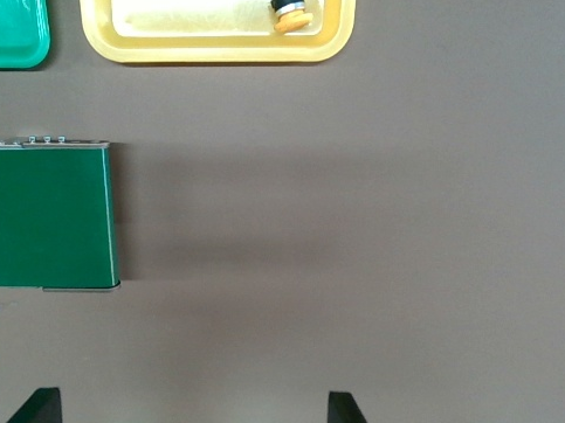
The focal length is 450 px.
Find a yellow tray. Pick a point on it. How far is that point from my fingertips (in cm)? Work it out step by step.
Where the fingertips would meet: at (199, 402), depth ≈ 16.4 cm
Yellow tray: at (153, 8), depth ≈ 45.7 cm
Ahead = object depth − fingertip depth = 45.7 − 16.4 = 29.3 cm
Right of the fingertips ≈ -6.5 cm
Down from the fingertips ≈ -29.3 cm
Total distance = √(ahead² + right² + down²) = √(29.3² + (-6.5)² + (-29.3)²) = 41.9 cm
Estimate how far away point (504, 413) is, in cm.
63.2
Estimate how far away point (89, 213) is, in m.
0.465
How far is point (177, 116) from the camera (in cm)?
49.5
